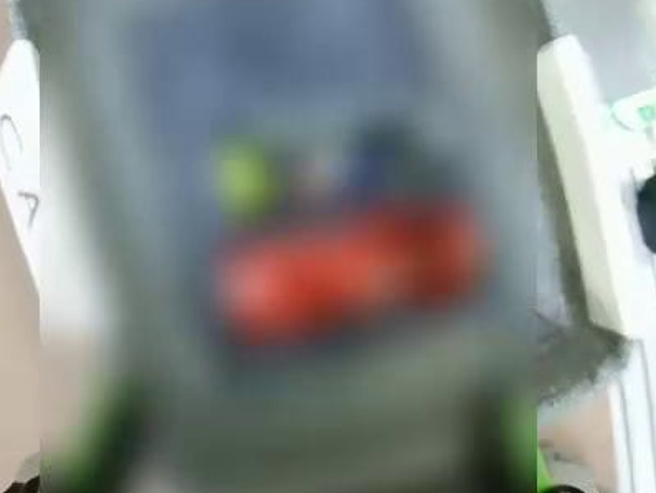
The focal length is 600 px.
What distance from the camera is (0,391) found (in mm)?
315

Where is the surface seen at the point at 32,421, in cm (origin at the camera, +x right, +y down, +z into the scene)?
(-17.4, 10.5, 31.7)

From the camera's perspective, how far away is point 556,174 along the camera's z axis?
0.979ft

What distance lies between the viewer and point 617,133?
48.8 cm

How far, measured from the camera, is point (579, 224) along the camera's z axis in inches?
10.19

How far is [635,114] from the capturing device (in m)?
0.460

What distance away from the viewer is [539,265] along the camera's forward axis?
0.316m

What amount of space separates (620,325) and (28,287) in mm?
310

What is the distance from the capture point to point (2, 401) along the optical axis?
0.315 meters

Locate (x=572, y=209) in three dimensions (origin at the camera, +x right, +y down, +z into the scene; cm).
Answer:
(11.3, -1.7, 26.1)

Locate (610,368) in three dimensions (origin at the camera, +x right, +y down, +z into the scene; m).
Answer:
(0.126, 0.053, 0.243)

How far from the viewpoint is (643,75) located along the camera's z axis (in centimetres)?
39.8

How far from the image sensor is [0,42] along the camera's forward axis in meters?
0.311

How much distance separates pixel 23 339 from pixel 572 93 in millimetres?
315
